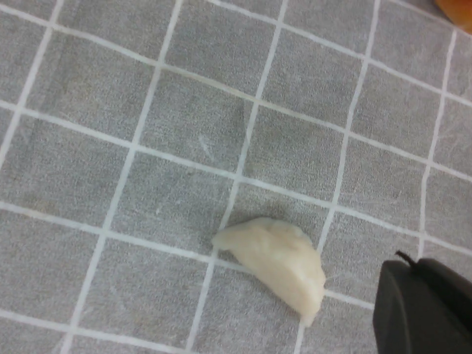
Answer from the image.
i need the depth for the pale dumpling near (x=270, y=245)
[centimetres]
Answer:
Looks like 19.7 centimetres.
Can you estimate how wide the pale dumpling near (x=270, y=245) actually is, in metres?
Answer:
It measures about 0.029 metres.
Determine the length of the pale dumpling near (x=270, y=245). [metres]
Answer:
Around 0.049 metres long.
